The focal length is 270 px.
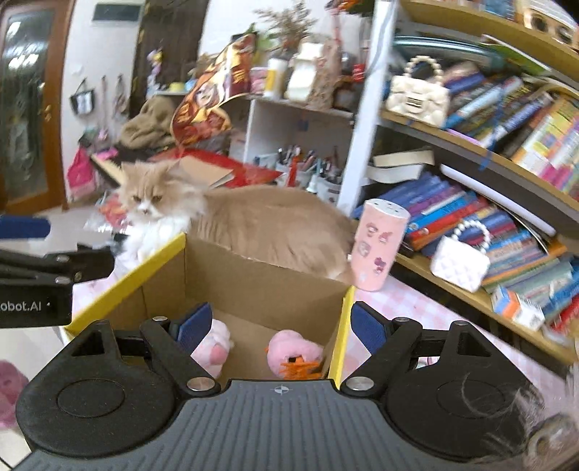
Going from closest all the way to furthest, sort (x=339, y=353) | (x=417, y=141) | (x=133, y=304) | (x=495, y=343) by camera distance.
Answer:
(x=339, y=353)
(x=133, y=304)
(x=495, y=343)
(x=417, y=141)

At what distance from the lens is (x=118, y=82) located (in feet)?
5.84

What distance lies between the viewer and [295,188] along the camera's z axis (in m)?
0.57

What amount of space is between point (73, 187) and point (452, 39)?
2599mm

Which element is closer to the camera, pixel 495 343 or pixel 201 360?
pixel 201 360

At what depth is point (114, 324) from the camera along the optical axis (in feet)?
0.79

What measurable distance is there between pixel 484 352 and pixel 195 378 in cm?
8.4

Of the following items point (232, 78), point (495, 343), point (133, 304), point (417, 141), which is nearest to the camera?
point (133, 304)

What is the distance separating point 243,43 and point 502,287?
103.4 cm

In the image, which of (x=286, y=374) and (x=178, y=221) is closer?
(x=286, y=374)

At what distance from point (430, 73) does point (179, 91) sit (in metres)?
1.06

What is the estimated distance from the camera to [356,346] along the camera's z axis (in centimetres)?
37.3

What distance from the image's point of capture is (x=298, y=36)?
2.107 feet

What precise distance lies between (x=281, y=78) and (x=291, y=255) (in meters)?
0.56

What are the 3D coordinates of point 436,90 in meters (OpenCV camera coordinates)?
(0.298, -0.287, 0.394)

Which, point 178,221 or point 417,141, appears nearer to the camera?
point 178,221

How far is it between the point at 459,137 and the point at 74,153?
103.19 inches

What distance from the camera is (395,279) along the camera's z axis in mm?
552

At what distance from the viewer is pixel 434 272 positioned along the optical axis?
49.9 cm

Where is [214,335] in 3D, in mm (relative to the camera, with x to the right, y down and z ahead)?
(-71, 101, 271)

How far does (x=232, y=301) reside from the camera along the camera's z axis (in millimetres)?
372

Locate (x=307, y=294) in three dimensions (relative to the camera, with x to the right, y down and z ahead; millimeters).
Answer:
(33, 67, 330)

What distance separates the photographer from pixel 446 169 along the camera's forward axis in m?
0.46
